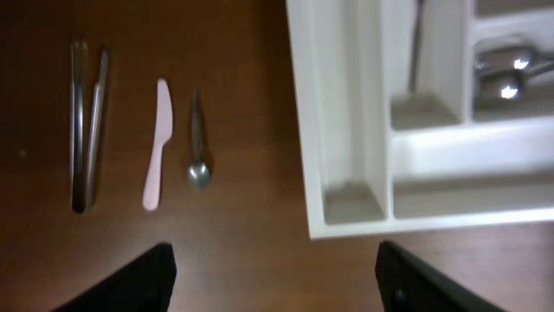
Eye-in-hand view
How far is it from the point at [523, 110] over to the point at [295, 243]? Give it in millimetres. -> 314
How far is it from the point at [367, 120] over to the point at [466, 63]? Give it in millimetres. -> 113
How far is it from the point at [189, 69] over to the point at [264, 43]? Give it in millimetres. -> 100
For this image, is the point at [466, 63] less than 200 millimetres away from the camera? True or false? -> false
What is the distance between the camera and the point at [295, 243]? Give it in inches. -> 15.4
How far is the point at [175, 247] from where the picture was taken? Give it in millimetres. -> 406
